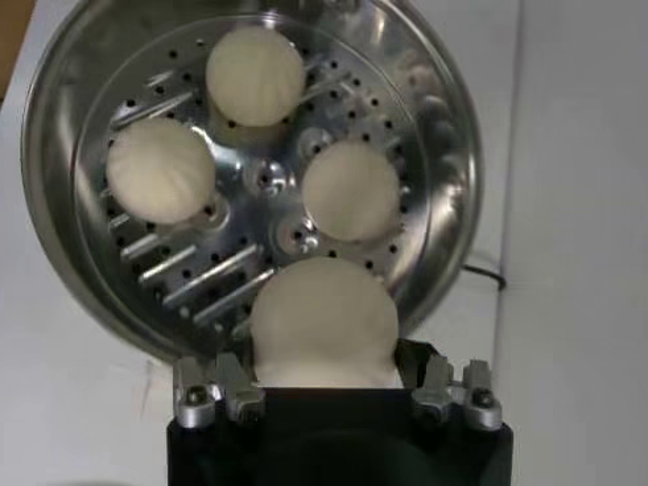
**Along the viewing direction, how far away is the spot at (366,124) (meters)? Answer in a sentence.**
Relative to the camera, the spot at (366,124) sits at a depth of 0.36 m.

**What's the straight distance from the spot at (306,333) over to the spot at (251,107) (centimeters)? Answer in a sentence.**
The spot at (251,107) lies at a distance from the spot at (306,333) of about 19 cm.

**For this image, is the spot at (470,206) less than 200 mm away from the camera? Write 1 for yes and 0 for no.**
0

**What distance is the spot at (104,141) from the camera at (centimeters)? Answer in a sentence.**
The estimated depth of the spot at (104,141) from the camera is 32 cm.

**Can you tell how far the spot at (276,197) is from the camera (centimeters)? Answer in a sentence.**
From where the picture was taken, the spot at (276,197) is about 34 cm away.

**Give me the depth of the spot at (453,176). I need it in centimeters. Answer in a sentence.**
The spot at (453,176) sits 31 cm from the camera.

